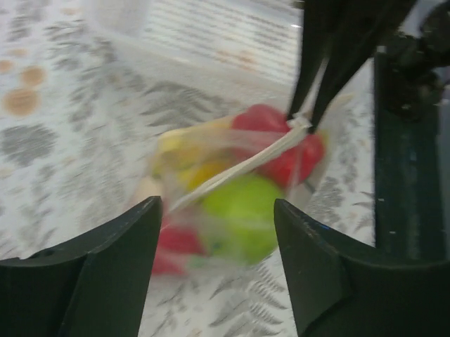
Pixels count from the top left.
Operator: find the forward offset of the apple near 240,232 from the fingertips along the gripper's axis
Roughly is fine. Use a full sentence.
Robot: The apple near 240,232 lies ahead of the gripper tips, along the gripper axis, by 0.02m.
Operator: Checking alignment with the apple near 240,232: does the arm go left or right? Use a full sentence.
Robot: Aligning the TCP with the apple near 240,232 requires a shift to the right.
